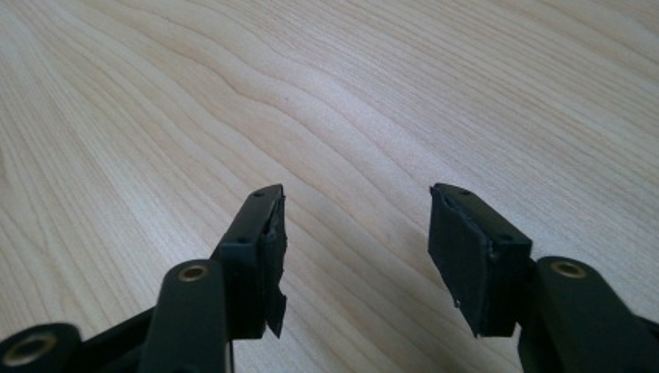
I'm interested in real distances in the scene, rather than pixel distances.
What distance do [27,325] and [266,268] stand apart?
12.3 centimetres

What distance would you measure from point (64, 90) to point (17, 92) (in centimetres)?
2.9

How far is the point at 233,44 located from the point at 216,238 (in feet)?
0.320

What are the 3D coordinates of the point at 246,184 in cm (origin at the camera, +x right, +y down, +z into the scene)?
(-3.3, -0.1, 13.8)

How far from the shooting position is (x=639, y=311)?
103mm

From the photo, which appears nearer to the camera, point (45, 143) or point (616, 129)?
point (616, 129)

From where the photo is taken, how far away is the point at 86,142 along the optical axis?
159 millimetres

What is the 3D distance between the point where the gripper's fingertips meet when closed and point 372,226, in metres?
0.015

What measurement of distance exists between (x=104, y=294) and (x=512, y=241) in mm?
142

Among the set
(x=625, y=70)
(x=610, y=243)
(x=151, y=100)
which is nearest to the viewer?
(x=610, y=243)

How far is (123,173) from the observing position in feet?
0.489

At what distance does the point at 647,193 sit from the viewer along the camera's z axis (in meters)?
0.114

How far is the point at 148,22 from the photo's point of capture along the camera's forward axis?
0.182 metres

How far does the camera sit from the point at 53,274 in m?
0.137

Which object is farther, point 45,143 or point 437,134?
point 45,143

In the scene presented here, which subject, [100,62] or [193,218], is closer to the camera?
[193,218]

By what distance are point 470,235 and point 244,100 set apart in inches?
4.59

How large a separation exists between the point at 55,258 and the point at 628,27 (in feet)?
0.835

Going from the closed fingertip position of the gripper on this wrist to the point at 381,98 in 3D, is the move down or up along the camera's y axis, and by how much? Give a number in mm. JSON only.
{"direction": "up", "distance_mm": 46}

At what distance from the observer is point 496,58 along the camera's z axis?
0.463ft

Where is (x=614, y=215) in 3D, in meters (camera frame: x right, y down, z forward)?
(0.097, 0.009, 0.113)

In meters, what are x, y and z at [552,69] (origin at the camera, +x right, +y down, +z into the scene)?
(0.091, -0.048, 0.136)

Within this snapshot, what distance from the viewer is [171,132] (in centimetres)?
15.3

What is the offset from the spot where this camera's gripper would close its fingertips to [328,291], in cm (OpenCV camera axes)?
(-0.9, 2.8, 0.6)

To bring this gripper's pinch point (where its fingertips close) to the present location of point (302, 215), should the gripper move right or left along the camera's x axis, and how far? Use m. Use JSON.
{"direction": "left", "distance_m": 0.019}

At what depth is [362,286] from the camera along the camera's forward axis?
0.385 feet

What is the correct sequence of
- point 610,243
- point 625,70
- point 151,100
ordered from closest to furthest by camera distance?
1. point 610,243
2. point 625,70
3. point 151,100
